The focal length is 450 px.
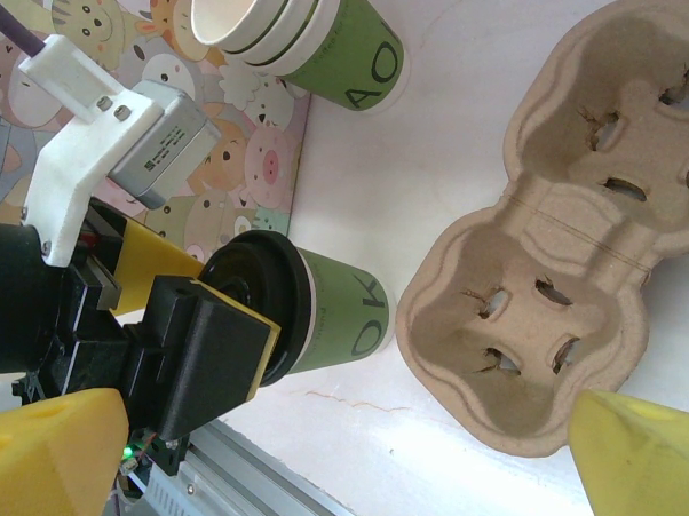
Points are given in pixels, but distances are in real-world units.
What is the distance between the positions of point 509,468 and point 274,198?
26.2cm

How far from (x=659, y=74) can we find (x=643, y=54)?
14 millimetres

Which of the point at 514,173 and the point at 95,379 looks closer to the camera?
the point at 95,379

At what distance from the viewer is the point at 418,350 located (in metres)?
0.245

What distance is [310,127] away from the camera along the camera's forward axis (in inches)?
16.06

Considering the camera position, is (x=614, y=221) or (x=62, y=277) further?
(x=614, y=221)

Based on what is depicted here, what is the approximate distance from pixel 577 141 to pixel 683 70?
0.166ft

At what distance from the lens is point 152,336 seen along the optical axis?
164 mm

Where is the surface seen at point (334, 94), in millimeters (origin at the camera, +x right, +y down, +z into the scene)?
(-7, -117, 321)

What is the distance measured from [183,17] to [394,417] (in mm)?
316

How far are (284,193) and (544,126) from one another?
0.761 feet

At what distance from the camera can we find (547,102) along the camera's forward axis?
0.712ft

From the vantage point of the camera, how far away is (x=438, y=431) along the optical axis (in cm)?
28.6

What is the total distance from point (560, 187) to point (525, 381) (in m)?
0.105

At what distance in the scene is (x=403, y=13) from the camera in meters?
0.355

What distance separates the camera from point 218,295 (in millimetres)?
179

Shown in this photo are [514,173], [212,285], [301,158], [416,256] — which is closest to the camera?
[514,173]

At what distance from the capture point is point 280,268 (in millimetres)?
230

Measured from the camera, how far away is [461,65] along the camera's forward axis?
0.313 m

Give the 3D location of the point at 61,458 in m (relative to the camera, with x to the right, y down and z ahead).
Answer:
(-0.048, 0.034, 0.075)

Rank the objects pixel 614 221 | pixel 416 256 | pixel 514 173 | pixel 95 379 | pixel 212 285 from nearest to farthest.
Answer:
pixel 95 379, pixel 614 221, pixel 514 173, pixel 212 285, pixel 416 256

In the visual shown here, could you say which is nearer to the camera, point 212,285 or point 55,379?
point 55,379

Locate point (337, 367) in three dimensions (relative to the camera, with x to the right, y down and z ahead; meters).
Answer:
(-0.006, 0.085, 0.348)
